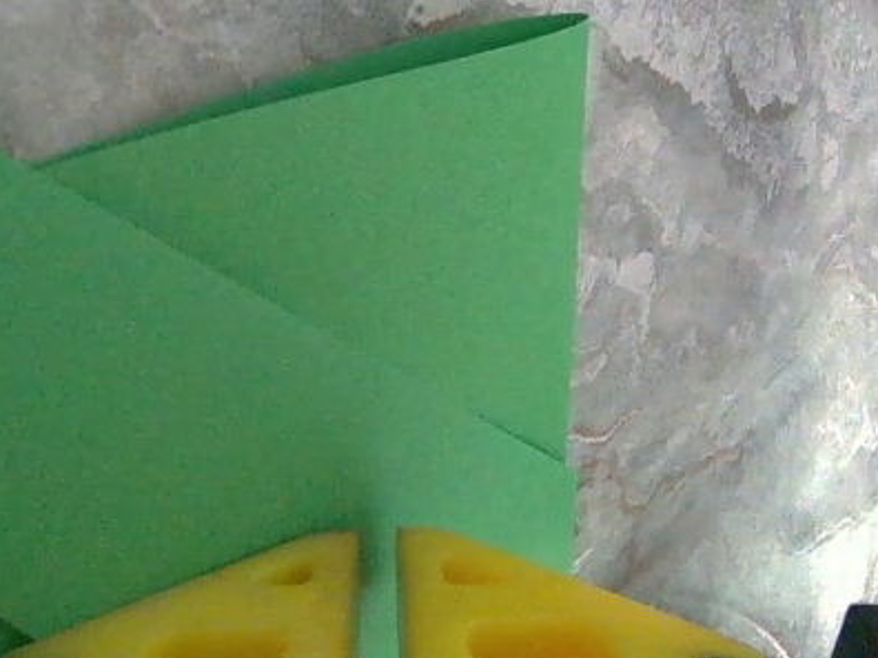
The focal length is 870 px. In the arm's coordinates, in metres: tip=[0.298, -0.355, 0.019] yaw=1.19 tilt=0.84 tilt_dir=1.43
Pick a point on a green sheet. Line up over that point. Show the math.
Green sheet: pixel (54, 408)
Where the gripper would land: (338, 557)
Offset right in the image ≈ -0.035 m
Offset up in the image ≈ 0.032 m
Image right, in the arm's axes = (cos(yaw), sin(yaw)) = (cos(1.19), sin(1.19)) = (0.372, 0.928)
Image up, in the arm's axes = (-sin(yaw), cos(yaw)) = (-0.928, 0.372)
Move = offset right · image right + offset up · image up = -0.035 · (0.372, 0.928) + 0.032 · (-0.928, 0.372) = (-0.043, -0.021) m
New position = tip + move = (0.298, -0.355) + (-0.043, -0.021) = (0.255, -0.376) m
Distance to move = √((-0.043)² + (-0.021)²) = 0.048 m
Lined up to begin with (within 0.02 m)? 0.048 ≥ 0.02, so no
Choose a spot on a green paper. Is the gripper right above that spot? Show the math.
Green paper: pixel (400, 209)
Where the gripper would land: (338, 557)
Offset right in the image ≈ 0.003 m
Offset up in the image ≈ 0.040 m
Image right, in the arm's axes = (cos(yaw), sin(yaw)) = (cos(1.19), sin(1.19)) = (0.372, 0.928)
Image up, in the arm's axes = (-sin(yaw), cos(yaw)) = (-0.928, 0.372)
Move = offset right · image right + offset up · image up = 0.003 · (0.372, 0.928) + 0.040 · (-0.928, 0.372) = (-0.036, 0.018) m
New position = tip + move = (0.298, -0.355) + (-0.036, 0.018) = (0.262, -0.337) m
Distance to move = √((-0.036)² + 0.018²) = 0.040 m
Lined up (within 0.02 m)? 0.040 ≥ 0.02, so no
